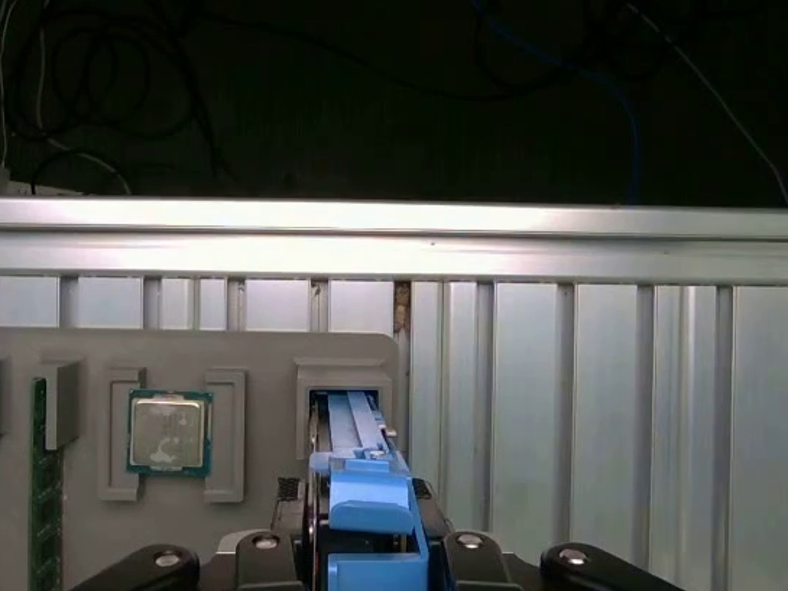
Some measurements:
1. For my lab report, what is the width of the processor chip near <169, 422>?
It measures about 34 mm.
